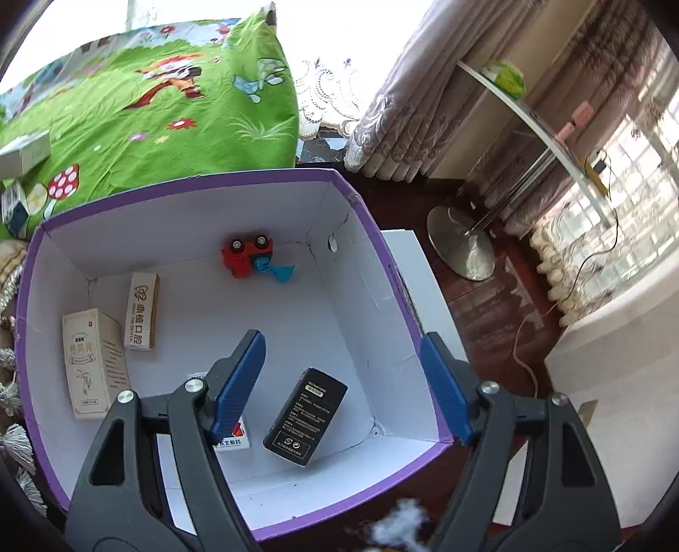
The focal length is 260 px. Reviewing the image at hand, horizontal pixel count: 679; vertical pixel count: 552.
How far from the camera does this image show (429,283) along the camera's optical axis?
344 millimetres

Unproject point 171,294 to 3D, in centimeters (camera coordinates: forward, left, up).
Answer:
(22.6, 17.7, -3.1)

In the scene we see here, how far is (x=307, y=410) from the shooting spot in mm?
188

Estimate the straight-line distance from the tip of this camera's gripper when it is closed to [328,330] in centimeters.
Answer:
14.5

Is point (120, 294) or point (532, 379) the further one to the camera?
point (532, 379)

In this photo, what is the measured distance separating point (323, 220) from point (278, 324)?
0.12 metres

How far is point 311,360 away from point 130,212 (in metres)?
0.22

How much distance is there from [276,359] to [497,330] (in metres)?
1.10

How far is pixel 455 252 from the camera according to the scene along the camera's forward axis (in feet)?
3.68

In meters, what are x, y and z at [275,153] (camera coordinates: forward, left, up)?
(0.227, 0.065, 0.105)

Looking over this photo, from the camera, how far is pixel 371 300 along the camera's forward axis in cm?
21.8

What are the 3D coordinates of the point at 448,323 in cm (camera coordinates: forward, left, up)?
(32.0, -13.9, -7.9)

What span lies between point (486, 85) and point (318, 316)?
0.79 m

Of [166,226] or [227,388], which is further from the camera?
[166,226]

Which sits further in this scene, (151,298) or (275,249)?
(275,249)

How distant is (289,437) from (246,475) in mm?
71

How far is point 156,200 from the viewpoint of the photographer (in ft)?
0.54

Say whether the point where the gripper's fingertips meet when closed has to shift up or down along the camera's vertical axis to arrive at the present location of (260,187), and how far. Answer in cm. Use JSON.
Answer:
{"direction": "up", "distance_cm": 10.0}

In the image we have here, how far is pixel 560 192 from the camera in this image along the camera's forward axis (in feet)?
3.10

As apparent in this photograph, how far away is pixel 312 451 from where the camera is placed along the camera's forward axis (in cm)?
17.1

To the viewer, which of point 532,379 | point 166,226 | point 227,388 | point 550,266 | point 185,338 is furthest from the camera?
point 550,266

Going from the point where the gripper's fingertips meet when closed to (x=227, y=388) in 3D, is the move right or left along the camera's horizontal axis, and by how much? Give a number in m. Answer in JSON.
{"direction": "left", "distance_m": 0.038}

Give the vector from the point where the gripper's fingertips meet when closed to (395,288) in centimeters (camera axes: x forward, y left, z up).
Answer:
(6.0, -3.7, 1.8)

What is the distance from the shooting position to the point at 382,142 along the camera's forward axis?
91.1 centimetres

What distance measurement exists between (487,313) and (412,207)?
606 mm

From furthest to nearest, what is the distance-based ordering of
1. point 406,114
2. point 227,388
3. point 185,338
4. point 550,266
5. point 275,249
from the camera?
point 550,266 > point 406,114 > point 275,249 > point 185,338 > point 227,388

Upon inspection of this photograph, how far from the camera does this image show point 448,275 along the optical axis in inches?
41.89
